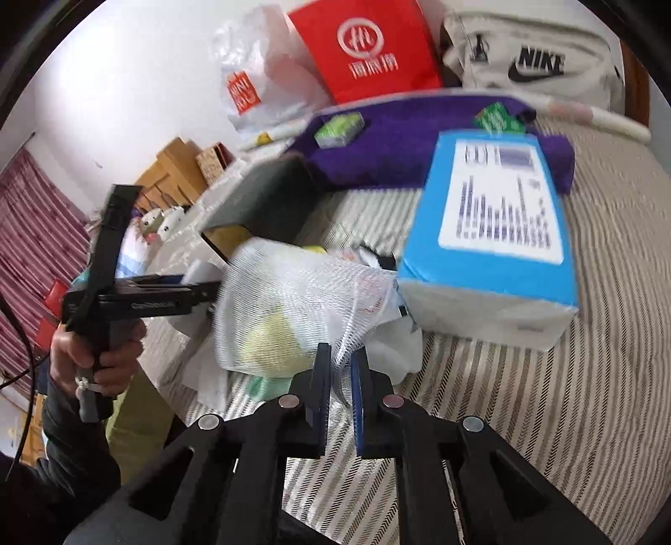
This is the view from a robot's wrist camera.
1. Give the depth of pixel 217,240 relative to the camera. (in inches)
9.5 inches
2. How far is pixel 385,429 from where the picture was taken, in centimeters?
7.1 centimeters
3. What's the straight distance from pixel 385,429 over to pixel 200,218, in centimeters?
49.1 centimeters
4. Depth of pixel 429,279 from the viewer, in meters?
0.110 meters
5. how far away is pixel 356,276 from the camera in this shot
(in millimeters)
134 millimeters
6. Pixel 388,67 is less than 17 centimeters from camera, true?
no
